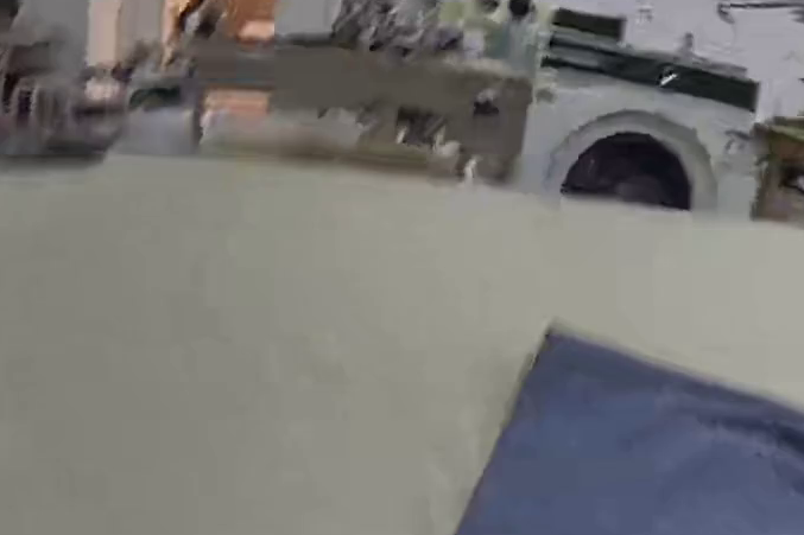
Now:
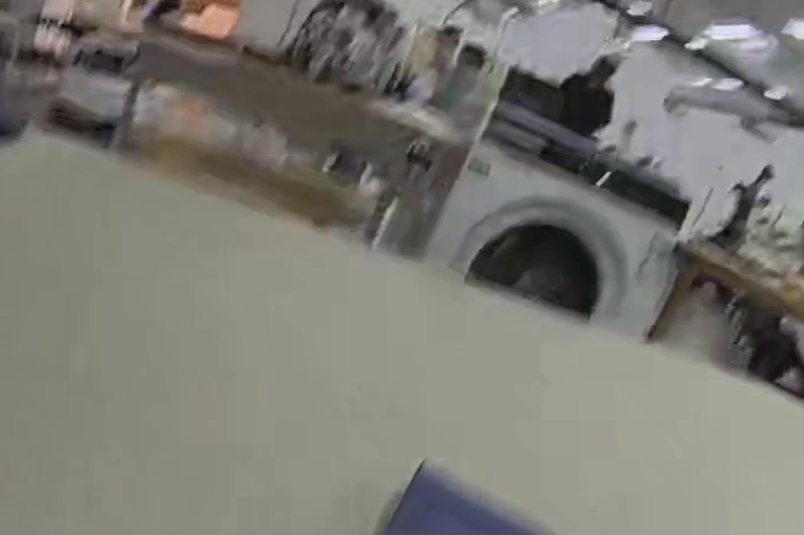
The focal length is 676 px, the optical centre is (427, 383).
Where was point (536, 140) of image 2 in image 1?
[593, 56]
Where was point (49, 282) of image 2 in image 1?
[165, 254]
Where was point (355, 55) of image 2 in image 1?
[400, 20]
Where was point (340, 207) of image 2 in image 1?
[420, 164]
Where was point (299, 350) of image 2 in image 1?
[412, 267]
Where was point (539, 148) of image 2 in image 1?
[598, 64]
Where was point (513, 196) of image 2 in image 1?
[585, 116]
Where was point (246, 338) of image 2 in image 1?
[360, 266]
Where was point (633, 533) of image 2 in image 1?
[766, 371]
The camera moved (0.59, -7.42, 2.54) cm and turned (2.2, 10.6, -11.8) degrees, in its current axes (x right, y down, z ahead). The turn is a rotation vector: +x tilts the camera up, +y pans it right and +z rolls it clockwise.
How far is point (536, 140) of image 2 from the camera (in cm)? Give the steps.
In image 1: (593, 56)
Lens distortion: too large to triangulate
Depth by eye ≈ 151.8 cm
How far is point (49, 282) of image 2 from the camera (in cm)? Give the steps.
In image 1: (165, 254)
Lens distortion: too large to triangulate
Depth by eye ≈ 54.9 cm
